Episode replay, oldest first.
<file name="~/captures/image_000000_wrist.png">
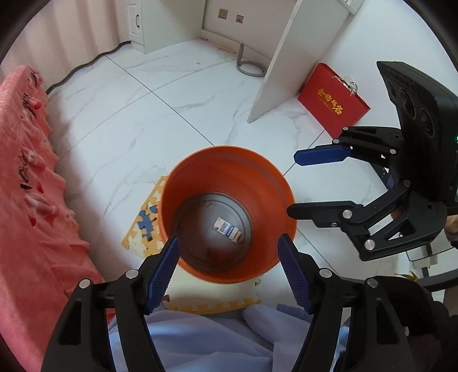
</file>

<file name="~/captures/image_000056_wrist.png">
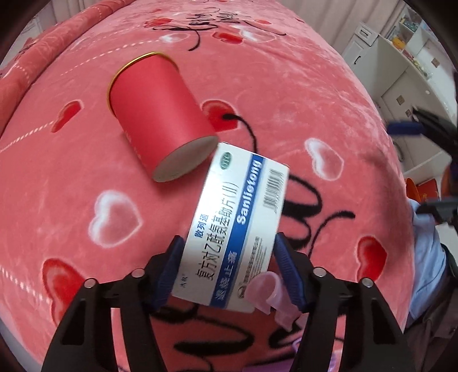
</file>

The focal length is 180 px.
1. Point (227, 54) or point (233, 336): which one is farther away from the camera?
point (227, 54)
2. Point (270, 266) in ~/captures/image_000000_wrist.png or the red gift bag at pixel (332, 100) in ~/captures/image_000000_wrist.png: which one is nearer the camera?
point (270, 266) in ~/captures/image_000000_wrist.png
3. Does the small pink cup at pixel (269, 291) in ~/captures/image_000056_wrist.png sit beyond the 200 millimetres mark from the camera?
no
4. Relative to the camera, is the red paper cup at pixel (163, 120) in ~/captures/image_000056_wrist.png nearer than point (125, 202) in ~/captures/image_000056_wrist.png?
yes
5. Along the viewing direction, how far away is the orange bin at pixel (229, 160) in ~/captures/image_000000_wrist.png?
340 millimetres
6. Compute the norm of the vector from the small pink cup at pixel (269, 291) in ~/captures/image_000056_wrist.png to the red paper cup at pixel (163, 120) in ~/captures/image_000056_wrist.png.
123 millimetres
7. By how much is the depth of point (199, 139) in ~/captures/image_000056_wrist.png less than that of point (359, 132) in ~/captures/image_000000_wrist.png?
40 millimetres
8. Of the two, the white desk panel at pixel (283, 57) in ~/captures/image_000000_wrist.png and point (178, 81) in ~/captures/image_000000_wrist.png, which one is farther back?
point (178, 81) in ~/captures/image_000000_wrist.png
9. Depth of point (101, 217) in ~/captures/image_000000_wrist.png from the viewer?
532 millimetres
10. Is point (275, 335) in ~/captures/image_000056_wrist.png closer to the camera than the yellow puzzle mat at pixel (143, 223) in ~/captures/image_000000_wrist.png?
yes
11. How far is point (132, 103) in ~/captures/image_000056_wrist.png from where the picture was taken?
90 millimetres
